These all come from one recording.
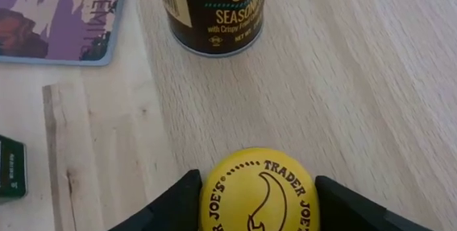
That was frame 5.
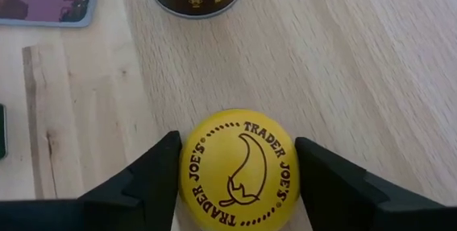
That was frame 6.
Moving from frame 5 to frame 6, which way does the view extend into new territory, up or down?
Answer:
down
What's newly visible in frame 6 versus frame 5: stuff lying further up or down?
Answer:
down
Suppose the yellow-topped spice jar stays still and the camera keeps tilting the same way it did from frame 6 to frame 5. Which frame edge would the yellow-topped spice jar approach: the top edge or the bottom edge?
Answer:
the bottom edge
